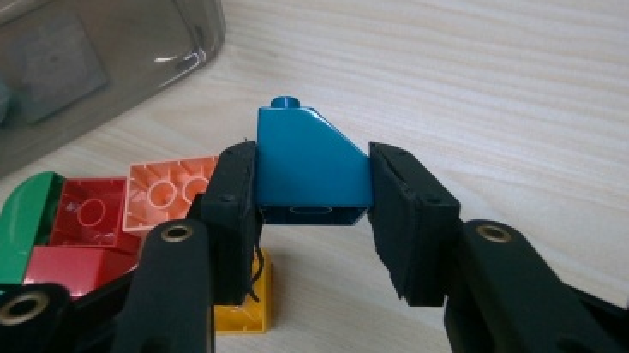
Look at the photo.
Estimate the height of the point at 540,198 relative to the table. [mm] 0 millimeters
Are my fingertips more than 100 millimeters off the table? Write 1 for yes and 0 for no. 0
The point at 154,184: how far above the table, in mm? 20 millimeters
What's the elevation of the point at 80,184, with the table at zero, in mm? 20 millimeters
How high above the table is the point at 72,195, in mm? 18 millimeters
